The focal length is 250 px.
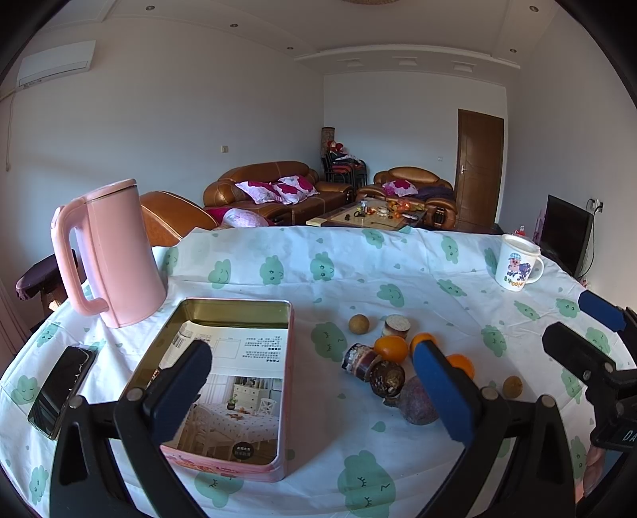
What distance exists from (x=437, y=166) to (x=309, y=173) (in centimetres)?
229.3

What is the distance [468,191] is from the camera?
3.52 meters

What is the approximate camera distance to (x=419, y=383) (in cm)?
18.3

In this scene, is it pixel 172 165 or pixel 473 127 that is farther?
pixel 473 127

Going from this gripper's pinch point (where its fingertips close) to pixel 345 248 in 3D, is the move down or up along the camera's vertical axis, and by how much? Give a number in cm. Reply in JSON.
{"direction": "up", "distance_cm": 8.2}

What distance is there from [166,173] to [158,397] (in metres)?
2.67

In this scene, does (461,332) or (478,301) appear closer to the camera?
(461,332)

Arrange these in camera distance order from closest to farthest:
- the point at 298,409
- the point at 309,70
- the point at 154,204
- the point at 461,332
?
the point at 298,409, the point at 461,332, the point at 154,204, the point at 309,70

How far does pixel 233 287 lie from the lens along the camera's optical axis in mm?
408

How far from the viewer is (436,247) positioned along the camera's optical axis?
0.47 meters

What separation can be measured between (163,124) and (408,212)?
2643mm

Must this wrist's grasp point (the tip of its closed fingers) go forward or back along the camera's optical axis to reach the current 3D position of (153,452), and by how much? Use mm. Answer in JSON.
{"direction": "back", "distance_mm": 91}

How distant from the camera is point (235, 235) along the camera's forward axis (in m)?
0.47

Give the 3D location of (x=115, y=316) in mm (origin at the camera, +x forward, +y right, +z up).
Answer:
(289, -312, -69)

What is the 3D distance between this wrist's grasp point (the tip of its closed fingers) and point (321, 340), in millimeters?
176

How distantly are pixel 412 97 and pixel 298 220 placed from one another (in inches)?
132.13

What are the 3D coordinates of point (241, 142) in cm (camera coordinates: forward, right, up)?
(277.0, -92.5, 170.5)

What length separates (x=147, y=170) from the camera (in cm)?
183.8

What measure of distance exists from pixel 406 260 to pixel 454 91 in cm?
460.9

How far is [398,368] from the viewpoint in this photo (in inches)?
8.72

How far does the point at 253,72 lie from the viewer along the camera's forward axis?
8.187 ft

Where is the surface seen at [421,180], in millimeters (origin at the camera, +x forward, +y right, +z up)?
(3523, 1804, 1523)

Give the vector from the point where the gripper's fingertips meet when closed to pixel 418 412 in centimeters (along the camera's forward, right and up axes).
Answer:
(3.6, 9.1, -8.3)

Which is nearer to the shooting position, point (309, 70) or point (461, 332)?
point (461, 332)

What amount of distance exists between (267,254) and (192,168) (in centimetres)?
249.4

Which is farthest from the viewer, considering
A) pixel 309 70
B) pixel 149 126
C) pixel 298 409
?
pixel 309 70

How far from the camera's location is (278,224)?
2.31 metres
